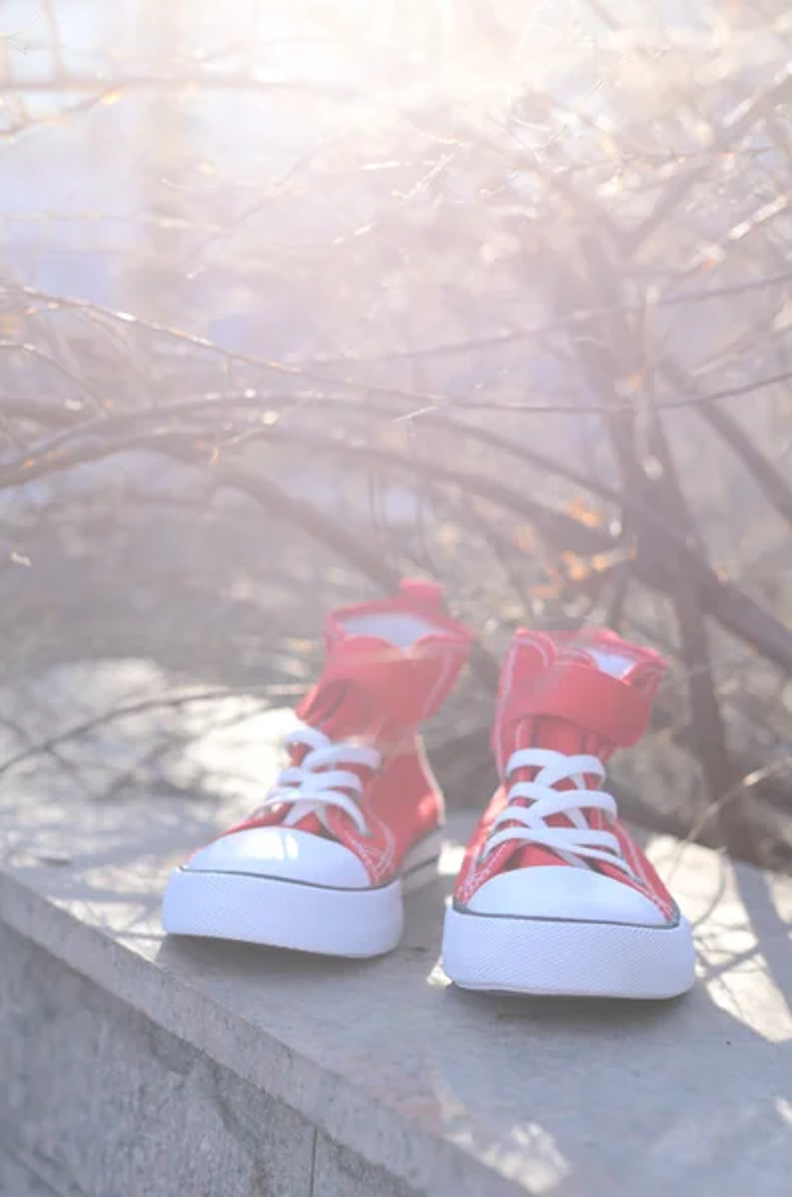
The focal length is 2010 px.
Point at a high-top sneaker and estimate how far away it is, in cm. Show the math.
Location: (338, 797)
Edges: (266, 940), (441, 593)
Span in the image = sqrt((441 - 266)^2 + (940 - 593)^2) = 389 px
Physical span ≈ 13.4 cm
Distance = focal length * physical span / span in the image = 2010 * 13.4 / 389 = 69.2 cm
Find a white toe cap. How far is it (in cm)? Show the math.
Location: (565, 896)
Edges: (477, 890), (661, 910)
Span in the image = sqrt((661 - 477)^2 + (910 - 890)^2) = 185 px
Physical span ≈ 5.6 cm
Distance = focal length * physical span / span in the image = 2010 * 5.6 / 185 = 60.8 cm
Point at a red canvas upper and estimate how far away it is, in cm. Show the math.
Location: (382, 717)
Edges: (370, 876), (405, 581)
Span in the image = sqrt((405 - 370)^2 + (876 - 581)^2) = 297 px
Physical span ≈ 10.7 cm
Distance = focal length * physical span / span in the image = 2010 * 10.7 / 297 = 72.4 cm
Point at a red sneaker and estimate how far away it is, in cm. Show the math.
Location: (567, 838)
Edges: (563, 990), (567, 635)
Span in the image = sqrt((567 - 563)^2 + (990 - 635)^2) = 355 px
Physical span ≈ 11.2 cm
Distance = focal length * physical span / span in the image = 2010 * 11.2 / 355 = 63.4 cm
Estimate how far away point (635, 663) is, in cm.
68.7
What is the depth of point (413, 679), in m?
0.718
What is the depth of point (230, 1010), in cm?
60.6
